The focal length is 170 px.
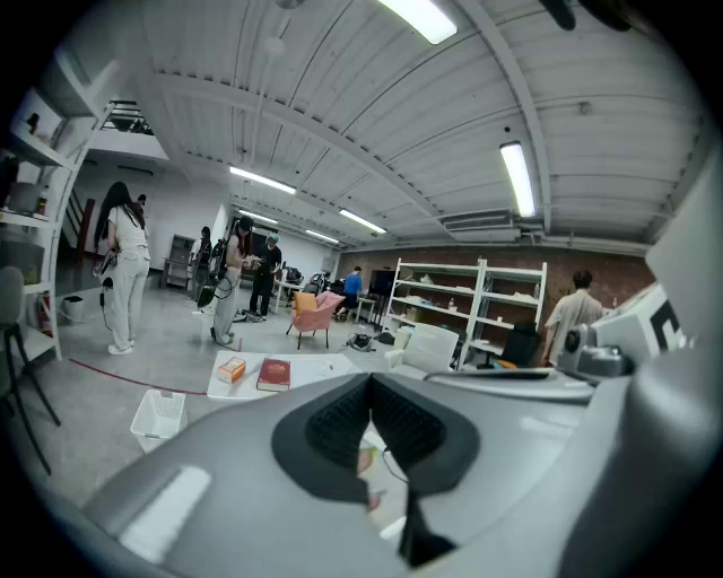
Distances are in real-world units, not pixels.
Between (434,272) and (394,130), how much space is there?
3.054m

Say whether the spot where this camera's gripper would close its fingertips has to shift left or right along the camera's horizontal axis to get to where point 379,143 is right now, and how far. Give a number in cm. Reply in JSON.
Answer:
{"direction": "right", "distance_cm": 14.5}

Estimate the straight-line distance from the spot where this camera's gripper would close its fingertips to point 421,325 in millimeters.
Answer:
1704

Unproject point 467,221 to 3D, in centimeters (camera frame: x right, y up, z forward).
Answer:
(182.3, 119.7, 273.4)

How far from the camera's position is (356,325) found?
454.6 cm

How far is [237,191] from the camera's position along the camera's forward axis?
361.8cm

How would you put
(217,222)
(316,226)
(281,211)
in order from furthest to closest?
1. (316,226)
2. (281,211)
3. (217,222)

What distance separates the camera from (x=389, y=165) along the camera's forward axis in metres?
2.154

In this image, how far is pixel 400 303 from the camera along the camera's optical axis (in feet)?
14.587

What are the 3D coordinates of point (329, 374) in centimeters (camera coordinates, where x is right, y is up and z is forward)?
(-25.8, -59.9, 108.2)

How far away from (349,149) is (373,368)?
2.907 meters

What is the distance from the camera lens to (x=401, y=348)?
3240 millimetres

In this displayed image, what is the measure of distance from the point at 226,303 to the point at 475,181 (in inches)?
143.26

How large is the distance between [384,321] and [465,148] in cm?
405.4

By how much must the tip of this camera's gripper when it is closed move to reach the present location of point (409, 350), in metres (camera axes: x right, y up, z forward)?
(0.416, -0.578, 1.503)

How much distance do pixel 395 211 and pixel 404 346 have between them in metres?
2.868

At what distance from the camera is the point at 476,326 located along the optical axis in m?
2.767

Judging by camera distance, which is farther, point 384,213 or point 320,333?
point 384,213

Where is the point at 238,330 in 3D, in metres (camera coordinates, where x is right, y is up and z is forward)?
(-1.948, -0.655, 2.198)

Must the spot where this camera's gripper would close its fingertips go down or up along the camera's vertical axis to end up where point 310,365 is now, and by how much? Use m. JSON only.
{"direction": "down", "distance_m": 0.512}

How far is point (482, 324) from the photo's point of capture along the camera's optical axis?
2783mm

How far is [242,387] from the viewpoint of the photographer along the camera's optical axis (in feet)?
2.206

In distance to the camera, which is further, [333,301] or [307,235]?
[307,235]

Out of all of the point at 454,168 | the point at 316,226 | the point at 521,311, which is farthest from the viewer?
the point at 316,226

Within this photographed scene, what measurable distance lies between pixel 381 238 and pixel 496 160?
407.1 cm

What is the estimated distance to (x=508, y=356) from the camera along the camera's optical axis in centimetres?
178.2
